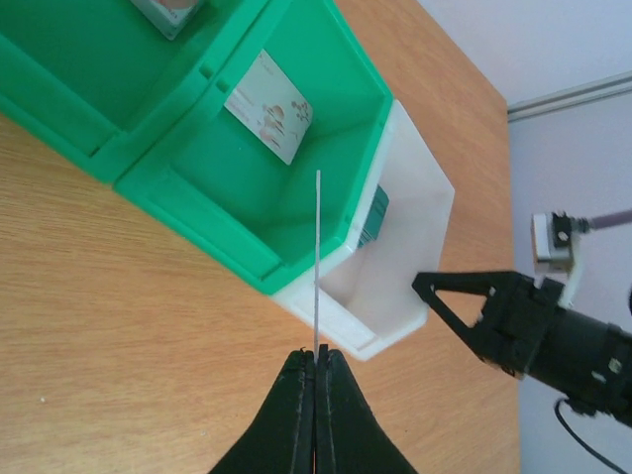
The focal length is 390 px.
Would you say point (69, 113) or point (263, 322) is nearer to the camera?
point (69, 113)

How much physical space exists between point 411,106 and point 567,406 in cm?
59.5

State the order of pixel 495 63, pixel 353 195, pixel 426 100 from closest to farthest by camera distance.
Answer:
pixel 353 195, pixel 426 100, pixel 495 63

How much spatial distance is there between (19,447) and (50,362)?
1.54 inches

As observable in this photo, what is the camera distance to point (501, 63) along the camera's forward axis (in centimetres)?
67.2

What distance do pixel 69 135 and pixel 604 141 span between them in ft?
2.751

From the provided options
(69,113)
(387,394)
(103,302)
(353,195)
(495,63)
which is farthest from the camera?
(495,63)

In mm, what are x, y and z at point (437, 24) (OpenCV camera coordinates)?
(180, -316, 571)

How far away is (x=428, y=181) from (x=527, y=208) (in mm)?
506

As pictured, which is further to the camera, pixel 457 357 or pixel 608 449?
pixel 608 449

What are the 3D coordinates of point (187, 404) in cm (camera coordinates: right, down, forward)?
(-8.2, 10.7, 24.6)

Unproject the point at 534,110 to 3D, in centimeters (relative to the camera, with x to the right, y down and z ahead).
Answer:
(44.1, -25.5, 77.9)

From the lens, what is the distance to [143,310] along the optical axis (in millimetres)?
231

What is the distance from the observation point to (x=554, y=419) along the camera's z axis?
69.4cm

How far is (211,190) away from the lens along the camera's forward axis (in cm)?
27.0

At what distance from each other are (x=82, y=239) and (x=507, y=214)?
717 mm

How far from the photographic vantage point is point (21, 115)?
15.8 centimetres

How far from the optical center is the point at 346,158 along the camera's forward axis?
0.956 feet

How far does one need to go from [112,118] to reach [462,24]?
55.3 centimetres

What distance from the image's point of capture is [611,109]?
70.1 cm

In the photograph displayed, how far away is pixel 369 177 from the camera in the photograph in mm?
273

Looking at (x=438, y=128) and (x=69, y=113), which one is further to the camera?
(x=438, y=128)

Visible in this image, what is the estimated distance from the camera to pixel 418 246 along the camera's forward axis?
360mm
